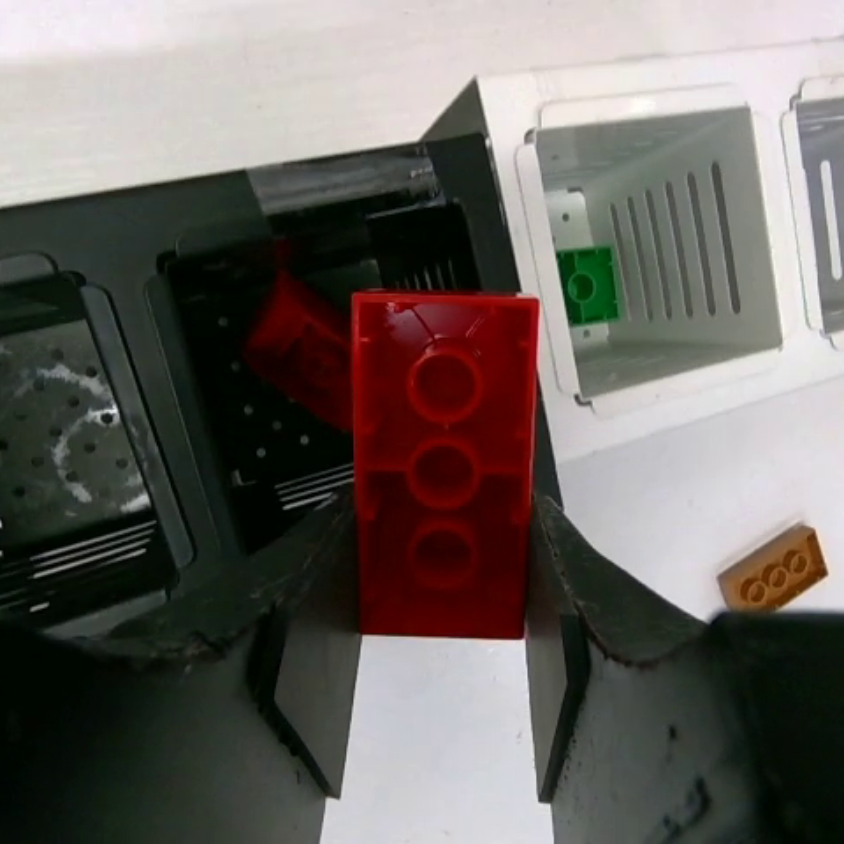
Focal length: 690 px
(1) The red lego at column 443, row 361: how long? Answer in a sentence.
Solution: The real-world length of the red lego at column 443, row 361 comes to approximately 6.2 cm.
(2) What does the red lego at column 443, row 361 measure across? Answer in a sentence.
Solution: The width of the red lego at column 443, row 361 is 3.1 cm.
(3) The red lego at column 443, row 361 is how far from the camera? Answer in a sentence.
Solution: Measured from the camera, the red lego at column 443, row 361 is 11.8 cm away.
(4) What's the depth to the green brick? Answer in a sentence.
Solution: The green brick appears at a camera distance of 29.4 cm.
